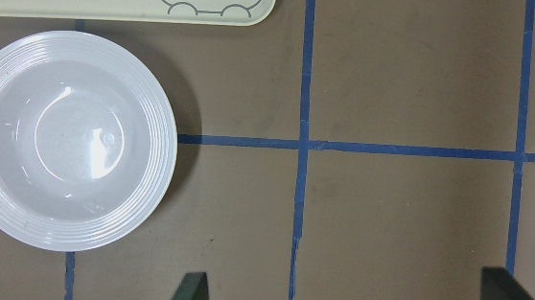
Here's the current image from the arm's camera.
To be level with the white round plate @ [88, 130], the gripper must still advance 31.7 cm.
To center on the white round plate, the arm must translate left.
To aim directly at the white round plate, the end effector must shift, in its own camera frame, up.
